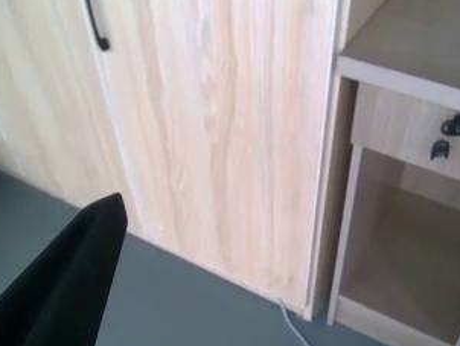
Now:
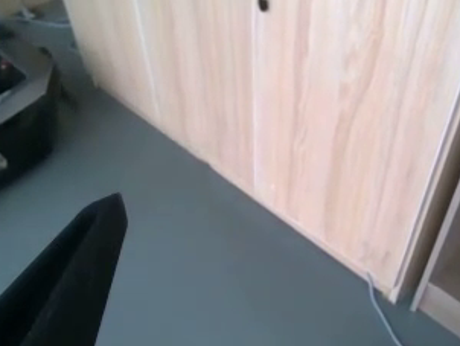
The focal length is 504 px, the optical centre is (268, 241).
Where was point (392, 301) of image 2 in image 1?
[307, 319]
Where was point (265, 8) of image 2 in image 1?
[106, 46]
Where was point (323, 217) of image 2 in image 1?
[220, 250]
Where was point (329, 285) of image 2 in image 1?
[242, 317]
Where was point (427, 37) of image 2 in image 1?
[281, 60]
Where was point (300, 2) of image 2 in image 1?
[142, 36]
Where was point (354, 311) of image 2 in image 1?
[271, 339]
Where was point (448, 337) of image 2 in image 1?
[369, 344]
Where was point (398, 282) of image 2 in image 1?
[309, 301]
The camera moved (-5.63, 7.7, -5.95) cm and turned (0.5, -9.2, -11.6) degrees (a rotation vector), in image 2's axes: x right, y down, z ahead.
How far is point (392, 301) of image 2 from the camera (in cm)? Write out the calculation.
Match in image 1: (307, 319)
Lens distortion: small
With the camera's turn undone = (307, 319) rotated by (-0.5, 9.2, 11.6) degrees = (372, 340)
Disparity in y = 340 - 301 = 39 px
Pixels from centre = 340 - 241 = 99 px
Depth = (focal length * move down - pixels from centre * move ahead) / disparity = (504 * 7.7 - 99 * (-5.95)) / 39 = (3880.8 - (-589.05)) / 39 = 4469.85 / 39 = 114.6 cm
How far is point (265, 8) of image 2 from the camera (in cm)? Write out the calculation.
Match in image 1: (106, 46)
Lens distortion: small
With the camera's turn undone = (106, 46) rotated by (-0.5, 9.2, 11.6) degrees = (231, 37)
Disparity in x = 231 - 265 = -34 px
Pixels from centre = 231 - 268 = -37 px
Depth = (focal length * move right - pixels from centre * move ahead) / disparity = (504 * (-5.63) - (-37) * (-5.95)) / (-34) = (-2837.52 - 220.15) / (-34) = -3057.67 / (-34) = 89.9 cm
